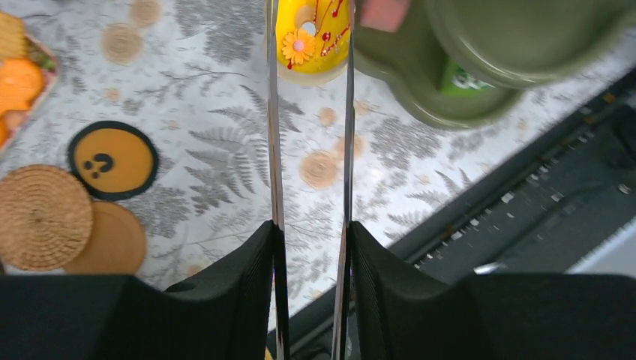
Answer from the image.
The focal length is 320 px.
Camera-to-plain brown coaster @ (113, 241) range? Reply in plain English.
Along the camera's viewing axis, the plain brown coaster @ (113, 241) is 32.9 cm out.
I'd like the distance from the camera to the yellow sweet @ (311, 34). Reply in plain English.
In camera coordinates, the yellow sweet @ (311, 34) has a depth of 19.4 cm.
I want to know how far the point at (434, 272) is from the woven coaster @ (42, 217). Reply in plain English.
The point at (434, 272) and the woven coaster @ (42, 217) sit about 41.4 cm from each other.
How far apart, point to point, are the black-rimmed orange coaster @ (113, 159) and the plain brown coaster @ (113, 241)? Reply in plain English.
Measured point to point, the black-rimmed orange coaster @ (113, 159) and the plain brown coaster @ (113, 241) are 8.5 cm apart.
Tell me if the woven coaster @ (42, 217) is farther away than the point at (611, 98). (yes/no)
no
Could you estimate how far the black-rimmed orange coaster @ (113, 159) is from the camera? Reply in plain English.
Relative to the camera, the black-rimmed orange coaster @ (113, 159) sits at a depth of 32.8 cm.
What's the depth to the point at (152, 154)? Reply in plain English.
The range from the camera to the point at (152, 154) is 33.1 cm.
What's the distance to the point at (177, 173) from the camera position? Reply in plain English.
The distance from the camera to the point at (177, 173) is 33.6 cm.
